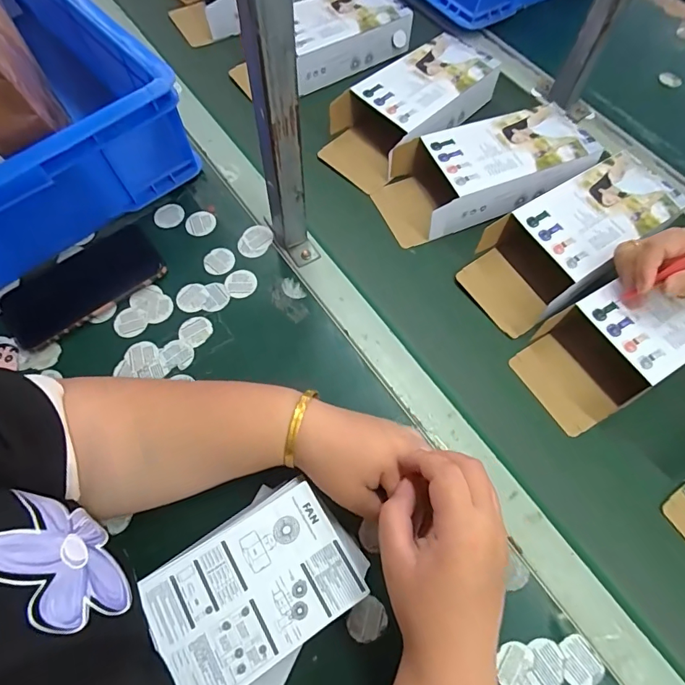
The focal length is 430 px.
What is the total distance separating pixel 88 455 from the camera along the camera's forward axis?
0.315m

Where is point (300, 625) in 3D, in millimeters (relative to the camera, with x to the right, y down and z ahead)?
(-29, 197, 301)

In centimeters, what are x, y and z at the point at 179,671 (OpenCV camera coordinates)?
(-10.9, 22.0, 29.1)

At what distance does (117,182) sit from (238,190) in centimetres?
12.8

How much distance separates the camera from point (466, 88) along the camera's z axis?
0.534 meters

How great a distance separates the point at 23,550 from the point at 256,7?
1.122 ft

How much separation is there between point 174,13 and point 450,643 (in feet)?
2.711

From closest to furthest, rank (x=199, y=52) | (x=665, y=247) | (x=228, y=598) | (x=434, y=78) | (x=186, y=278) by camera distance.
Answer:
(x=228, y=598), (x=665, y=247), (x=186, y=278), (x=434, y=78), (x=199, y=52)

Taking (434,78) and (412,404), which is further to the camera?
(434,78)

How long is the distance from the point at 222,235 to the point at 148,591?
1.142 ft

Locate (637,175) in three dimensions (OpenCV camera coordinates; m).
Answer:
(0.325, -0.183, 0.477)

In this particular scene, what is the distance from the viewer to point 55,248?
456mm

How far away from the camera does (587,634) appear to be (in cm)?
33.5

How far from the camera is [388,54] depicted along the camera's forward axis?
61.2 centimetres

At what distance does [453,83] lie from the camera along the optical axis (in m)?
0.533

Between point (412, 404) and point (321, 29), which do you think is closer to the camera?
point (412, 404)

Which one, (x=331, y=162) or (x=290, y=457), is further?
(x=331, y=162)

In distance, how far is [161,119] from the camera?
43.1cm

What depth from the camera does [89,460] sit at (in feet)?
1.033

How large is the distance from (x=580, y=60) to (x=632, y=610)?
0.595m

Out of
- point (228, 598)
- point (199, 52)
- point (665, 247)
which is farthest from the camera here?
point (199, 52)

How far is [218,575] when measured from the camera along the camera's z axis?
31.5cm

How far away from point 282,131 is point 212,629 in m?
0.376
